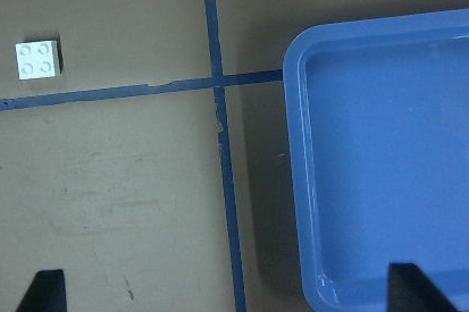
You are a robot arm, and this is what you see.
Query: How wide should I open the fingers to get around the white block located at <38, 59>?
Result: 0.04 metres
